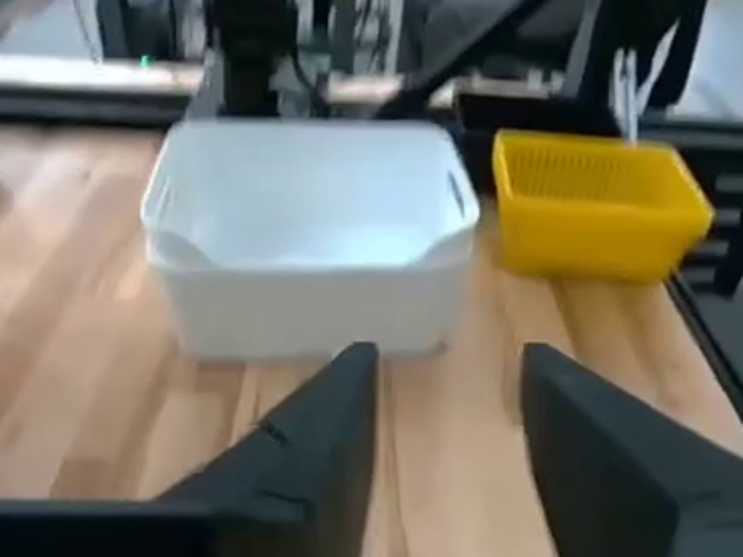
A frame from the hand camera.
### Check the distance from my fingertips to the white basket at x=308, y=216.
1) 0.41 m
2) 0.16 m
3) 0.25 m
1) 0.41 m

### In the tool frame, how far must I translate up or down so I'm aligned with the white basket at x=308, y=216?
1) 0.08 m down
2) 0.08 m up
1) 0.08 m down

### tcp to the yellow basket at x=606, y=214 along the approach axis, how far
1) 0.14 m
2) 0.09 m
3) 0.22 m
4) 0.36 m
4) 0.36 m

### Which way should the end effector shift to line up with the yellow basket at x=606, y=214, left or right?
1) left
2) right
2) right

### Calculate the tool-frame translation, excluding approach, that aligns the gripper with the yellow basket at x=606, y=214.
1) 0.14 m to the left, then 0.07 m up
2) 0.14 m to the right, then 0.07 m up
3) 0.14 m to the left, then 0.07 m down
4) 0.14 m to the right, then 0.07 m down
4) 0.14 m to the right, then 0.07 m down

